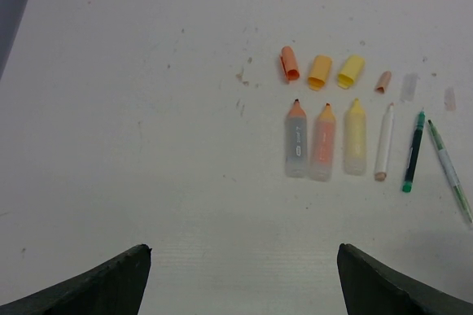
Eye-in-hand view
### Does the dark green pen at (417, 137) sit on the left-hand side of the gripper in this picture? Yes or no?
no

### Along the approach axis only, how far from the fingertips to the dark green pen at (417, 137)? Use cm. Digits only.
23.5

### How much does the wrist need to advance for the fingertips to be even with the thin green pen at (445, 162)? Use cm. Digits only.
20.4

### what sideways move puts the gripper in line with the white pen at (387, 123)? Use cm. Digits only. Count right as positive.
+16.4

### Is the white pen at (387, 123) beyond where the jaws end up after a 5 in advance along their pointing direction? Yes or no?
yes

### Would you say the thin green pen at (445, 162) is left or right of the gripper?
right

